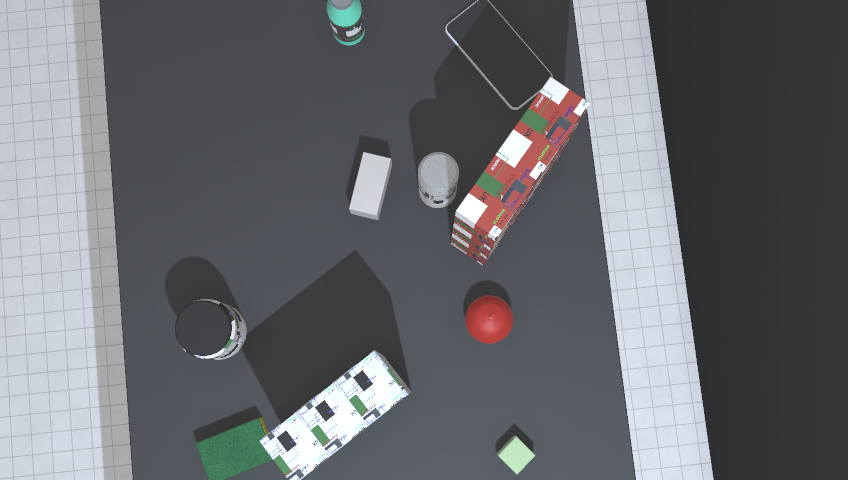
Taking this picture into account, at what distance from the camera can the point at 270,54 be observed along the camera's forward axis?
1510 mm

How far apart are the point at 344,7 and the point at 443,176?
0.858ft

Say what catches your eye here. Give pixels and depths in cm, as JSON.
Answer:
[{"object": "cube", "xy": [515, 454], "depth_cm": 139.9}, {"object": "box", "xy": [516, 170], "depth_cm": 119.3}]

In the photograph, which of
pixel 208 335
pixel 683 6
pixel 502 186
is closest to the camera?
pixel 502 186

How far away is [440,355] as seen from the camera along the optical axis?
1.452 metres

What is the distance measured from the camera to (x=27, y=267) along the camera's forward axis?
2.142m

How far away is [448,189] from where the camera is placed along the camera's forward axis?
4.432 feet

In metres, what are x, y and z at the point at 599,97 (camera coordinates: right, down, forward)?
(0.365, -0.296, 2.184)

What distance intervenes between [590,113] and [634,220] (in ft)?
0.788

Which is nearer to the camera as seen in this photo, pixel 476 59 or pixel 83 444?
pixel 476 59

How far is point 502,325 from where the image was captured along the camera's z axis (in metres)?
1.402

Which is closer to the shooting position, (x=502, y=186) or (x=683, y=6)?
(x=502, y=186)

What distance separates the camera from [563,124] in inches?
47.24

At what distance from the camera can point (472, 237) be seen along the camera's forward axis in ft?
4.236

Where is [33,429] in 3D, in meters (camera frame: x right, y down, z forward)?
(-0.780, 0.378, 2.098)

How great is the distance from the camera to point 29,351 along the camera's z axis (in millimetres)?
2119

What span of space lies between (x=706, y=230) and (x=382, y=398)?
941 mm

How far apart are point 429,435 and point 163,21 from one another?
702 mm
